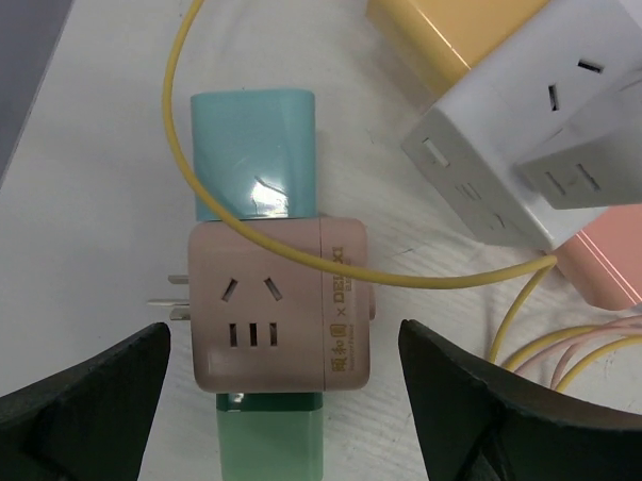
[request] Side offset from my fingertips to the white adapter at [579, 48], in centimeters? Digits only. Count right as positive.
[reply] +8.7
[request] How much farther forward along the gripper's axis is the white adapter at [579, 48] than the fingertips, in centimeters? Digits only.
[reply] 4.3
